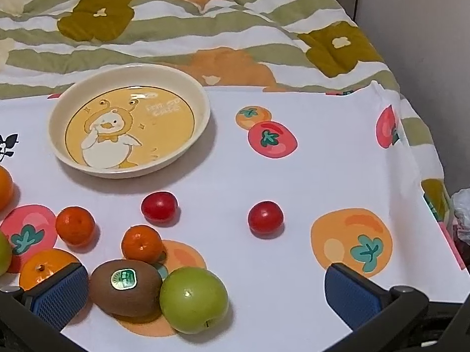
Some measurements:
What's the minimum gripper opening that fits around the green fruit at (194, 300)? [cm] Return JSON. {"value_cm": 5.2}
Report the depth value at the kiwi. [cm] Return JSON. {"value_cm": 28.3}
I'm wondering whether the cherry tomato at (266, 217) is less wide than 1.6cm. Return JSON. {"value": false}
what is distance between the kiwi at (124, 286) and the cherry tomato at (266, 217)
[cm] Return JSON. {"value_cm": 14.4}
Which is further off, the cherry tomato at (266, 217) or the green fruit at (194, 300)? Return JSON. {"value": "cherry tomato"}
